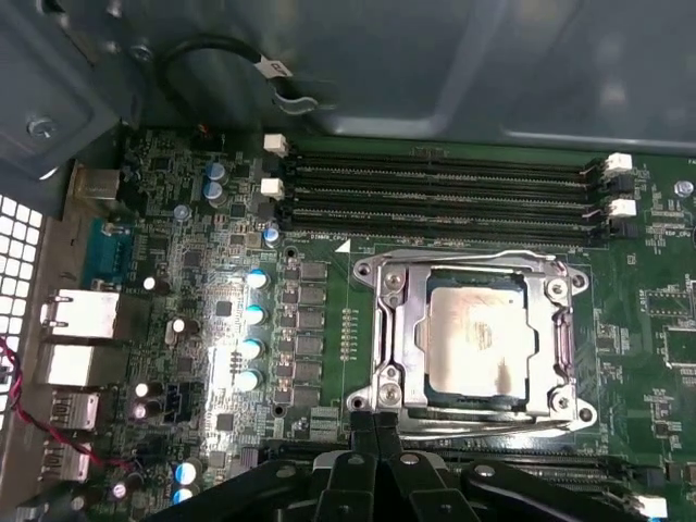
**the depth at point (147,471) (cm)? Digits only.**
17.0

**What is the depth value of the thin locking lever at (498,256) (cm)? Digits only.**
18.7

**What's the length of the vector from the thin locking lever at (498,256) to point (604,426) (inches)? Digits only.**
3.2

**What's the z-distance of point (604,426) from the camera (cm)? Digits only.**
17.6

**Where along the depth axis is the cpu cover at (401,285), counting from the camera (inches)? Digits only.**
7.1

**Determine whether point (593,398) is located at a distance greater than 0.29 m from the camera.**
No

